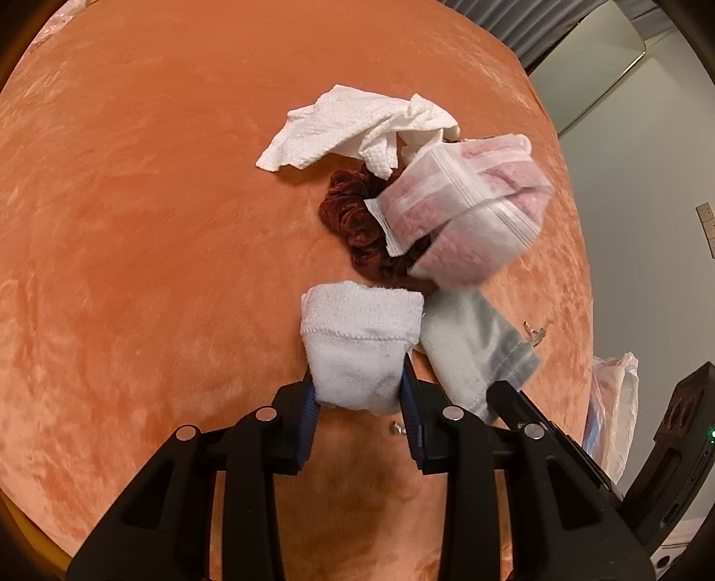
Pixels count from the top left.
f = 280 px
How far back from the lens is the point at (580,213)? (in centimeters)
112.3 centimeters
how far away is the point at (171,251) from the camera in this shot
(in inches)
5.1 inches
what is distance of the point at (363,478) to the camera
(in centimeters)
13.6 centimeters
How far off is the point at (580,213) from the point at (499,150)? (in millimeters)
1584 millimeters
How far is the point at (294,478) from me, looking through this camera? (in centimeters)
12.3 centimeters
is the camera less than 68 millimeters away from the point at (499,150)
No
